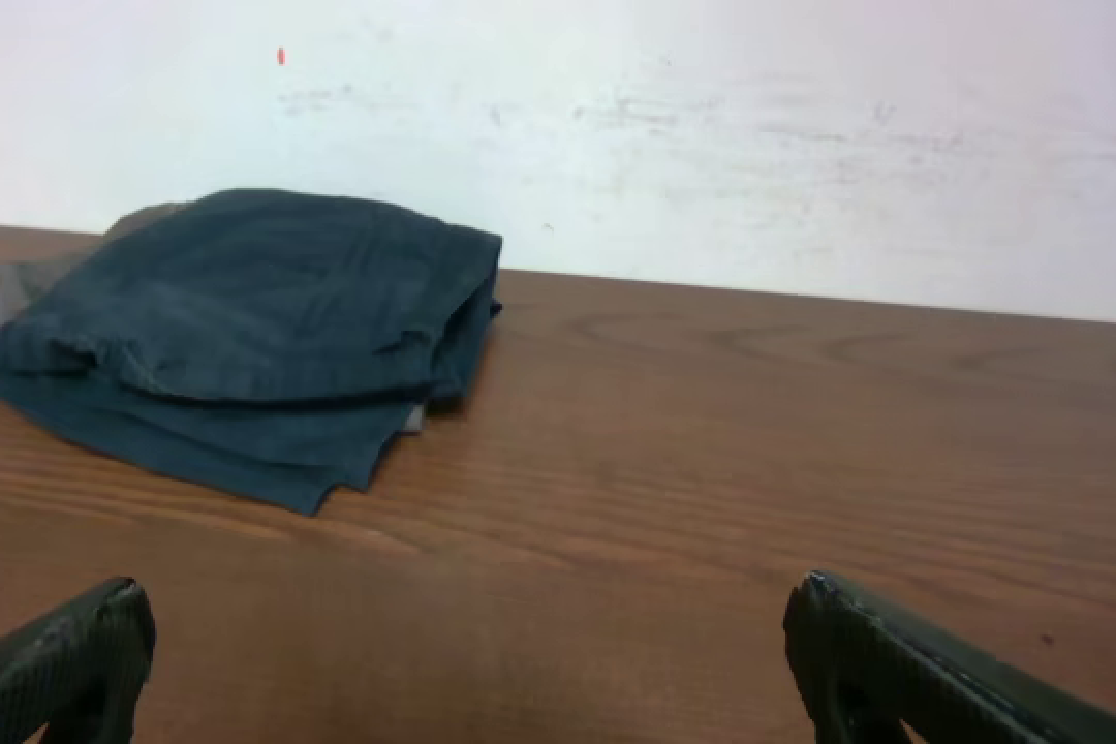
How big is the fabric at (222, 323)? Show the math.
Actual size ≈ 25.3 cm
Edges: (61, 279), (465, 391)
Size in pixels = sqrt((465 - 61)^2 + (391 - 279)^2) = 419 px
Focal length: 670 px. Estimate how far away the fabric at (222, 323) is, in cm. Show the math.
Depth = focal length * actual size / size in pixels = 670 * 25.3 / 419 = 40.5 cm
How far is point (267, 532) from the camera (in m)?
0.33
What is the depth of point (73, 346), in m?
0.36
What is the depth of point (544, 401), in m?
0.44
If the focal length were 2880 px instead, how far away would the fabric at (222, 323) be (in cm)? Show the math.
Depth = focal length * actual size / size in pixels = 2880 * 25.3 / 419 = 173.9 cm
